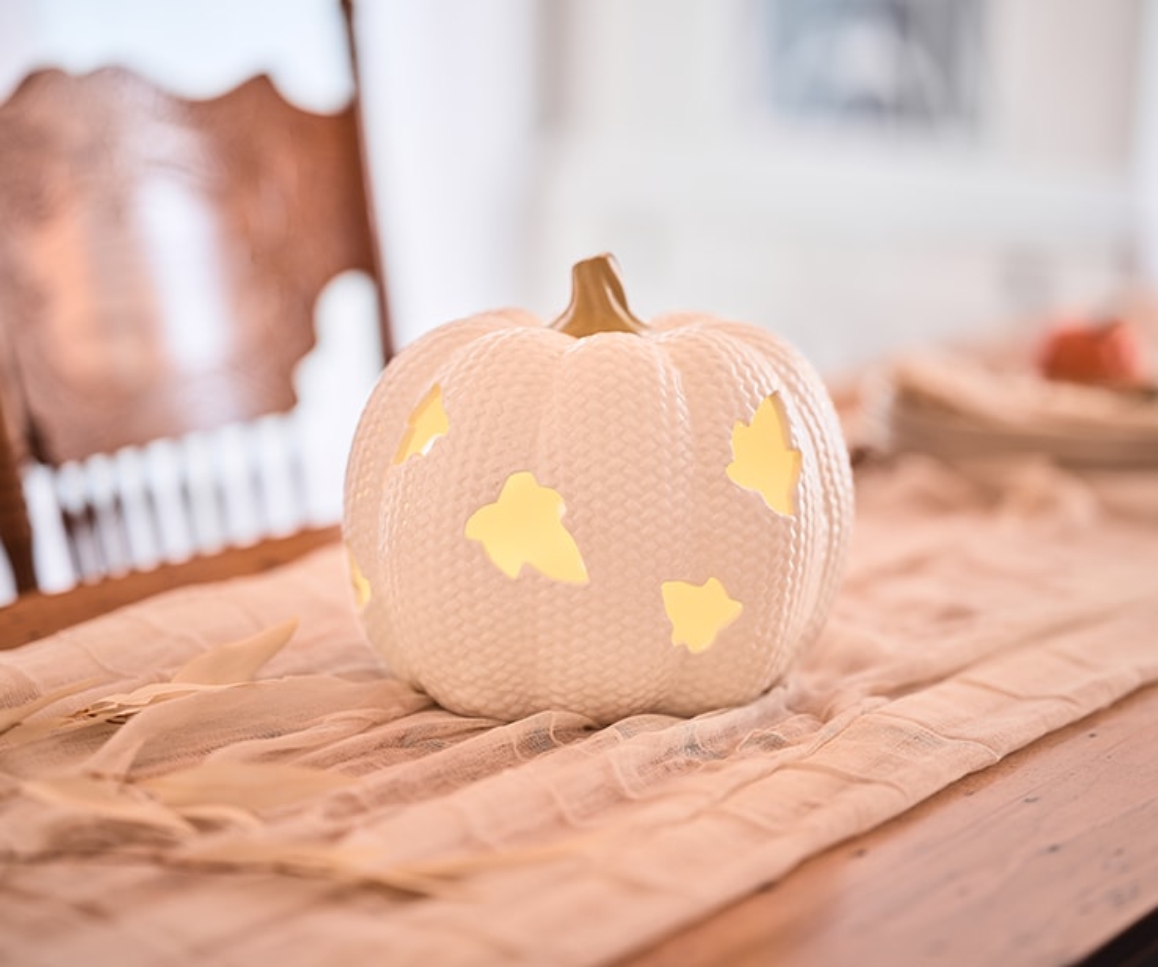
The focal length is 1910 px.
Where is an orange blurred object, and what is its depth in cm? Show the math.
Position in the image: (1094, 353)
Edges: (1039, 352), (1144, 357)
Apparent size = √((1144 − 1039)² + (357 − 352)²) = 105 px
Actual size ≈ 6.9 cm
Distance from the camera = focal length × actual size / apparent size = 1910 × 6.9 / 105 = 125.5 cm
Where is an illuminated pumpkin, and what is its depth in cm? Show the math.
Position in the image: (598, 512)
Edges: (344, 521), (848, 498)
Apparent size = √((848 − 344)² + (521 − 498)²) = 505 px
Actual size ≈ 19.3 cm
Distance from the camera = focal length × actual size / apparent size = 1910 × 19.3 / 505 = 73.0 cm
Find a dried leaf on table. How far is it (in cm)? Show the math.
Position in the image: (316, 865)
Edges: (184, 850), (460, 887)
Apparent size = √((460 − 184)² + (887 − 850)²) = 278 px
Actual size ≈ 9.2 cm
Distance from the camera = focal length × actual size / apparent size = 1910 × 9.2 / 278 = 63.2 cm
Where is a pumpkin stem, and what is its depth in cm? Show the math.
Position in the image: (597, 302)
Edges: (595, 256), (598, 332)
Apparent size = √((598 − 595)² + (332 − 256)²) = 76 px
Actual size ≈ 3.1 cm
Distance from the camera = focal length × actual size / apparent size = 1910 × 3.1 / 76 = 77.9 cm
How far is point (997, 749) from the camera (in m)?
0.74
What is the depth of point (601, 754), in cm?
71.0
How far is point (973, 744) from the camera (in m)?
0.73
